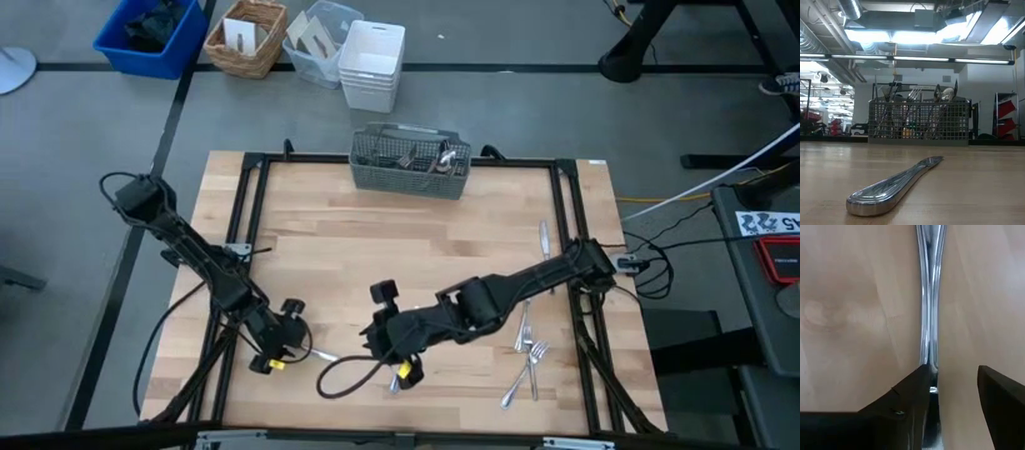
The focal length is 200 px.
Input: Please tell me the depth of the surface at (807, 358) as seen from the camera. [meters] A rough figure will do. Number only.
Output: 0.11
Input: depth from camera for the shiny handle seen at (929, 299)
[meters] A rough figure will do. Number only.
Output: 0.12
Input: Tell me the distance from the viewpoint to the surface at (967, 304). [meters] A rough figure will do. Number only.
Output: 0.12
